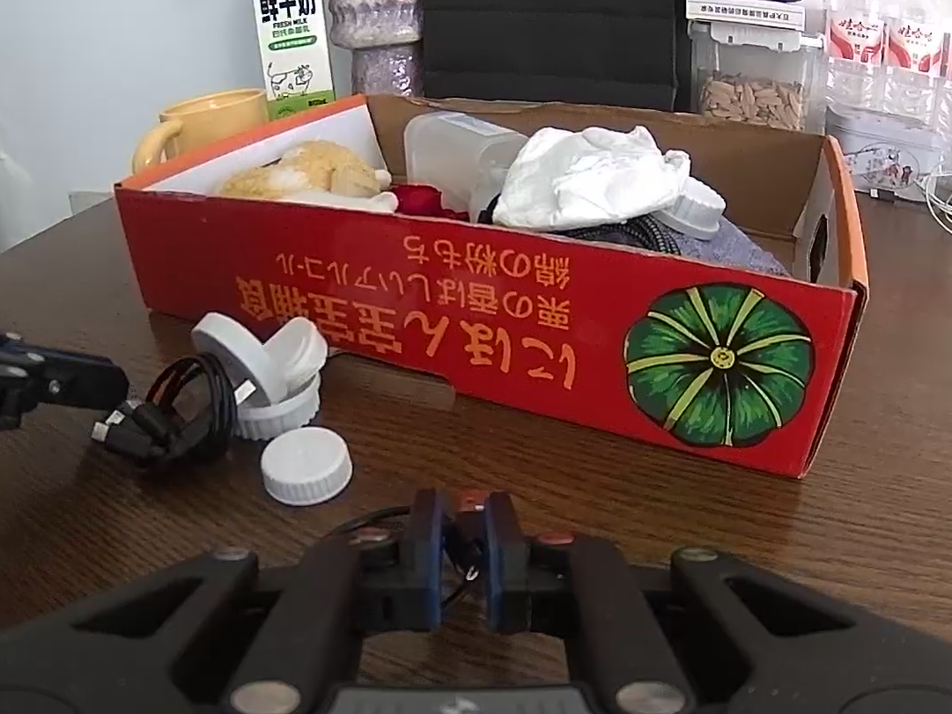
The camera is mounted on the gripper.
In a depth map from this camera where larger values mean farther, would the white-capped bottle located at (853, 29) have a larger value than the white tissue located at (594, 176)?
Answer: yes
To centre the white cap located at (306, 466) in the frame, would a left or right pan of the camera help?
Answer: left
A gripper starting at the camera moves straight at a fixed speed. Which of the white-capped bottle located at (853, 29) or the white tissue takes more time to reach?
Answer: the white-capped bottle
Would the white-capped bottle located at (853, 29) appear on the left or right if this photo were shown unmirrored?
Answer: right
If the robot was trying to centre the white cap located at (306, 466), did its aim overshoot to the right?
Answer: yes
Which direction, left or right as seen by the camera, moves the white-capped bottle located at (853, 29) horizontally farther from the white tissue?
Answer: right
